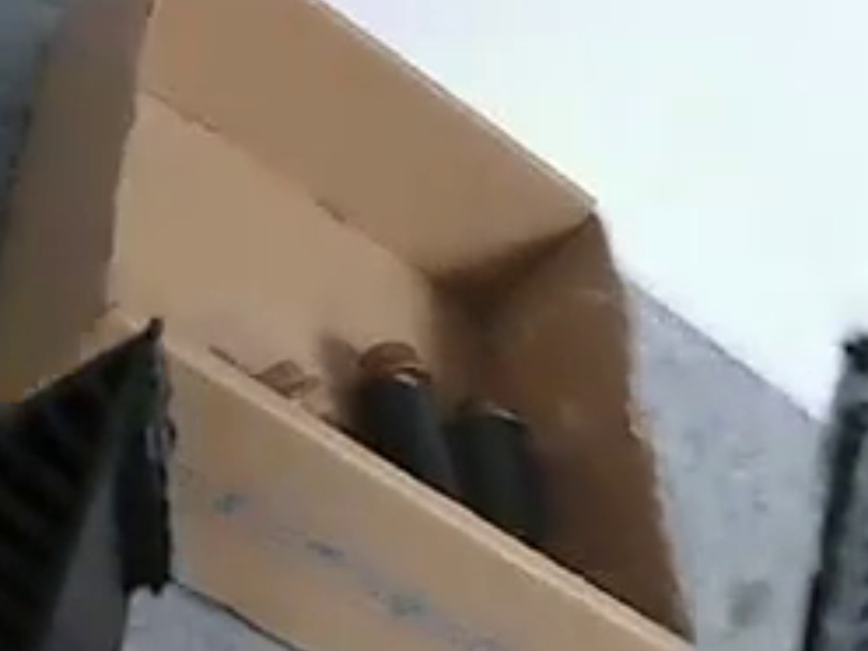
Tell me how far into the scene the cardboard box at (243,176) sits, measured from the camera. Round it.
It's about 0.42 m away.
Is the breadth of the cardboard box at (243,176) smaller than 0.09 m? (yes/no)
No.
